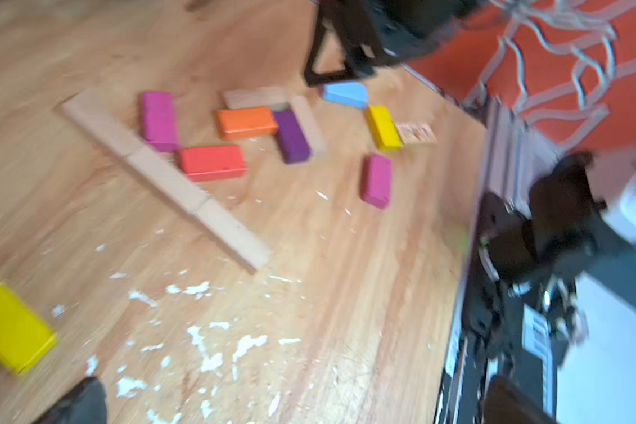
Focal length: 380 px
Looking through the camera, which side of the light blue block at x=353, y=97 does the orange block at x=248, y=122 sit on, left or right? left
Suppose a caption reads 'the orange block at x=248, y=122 appears on the right side of the yellow block at x=379, y=120'. Is the caption in error? yes
Coming at the yellow block at x=379, y=120 from the side opposite the gripper: is that from the left or right in the image? right
